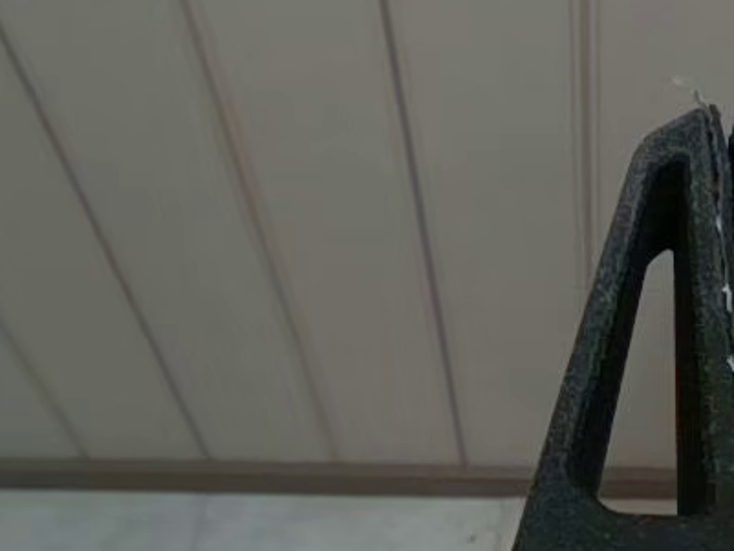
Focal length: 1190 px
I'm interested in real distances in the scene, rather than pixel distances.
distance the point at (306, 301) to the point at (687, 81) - 37 cm.
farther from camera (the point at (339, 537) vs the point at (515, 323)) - The point at (339, 537).
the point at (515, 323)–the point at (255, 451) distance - 33 cm.
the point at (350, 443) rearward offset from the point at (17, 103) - 29 cm.
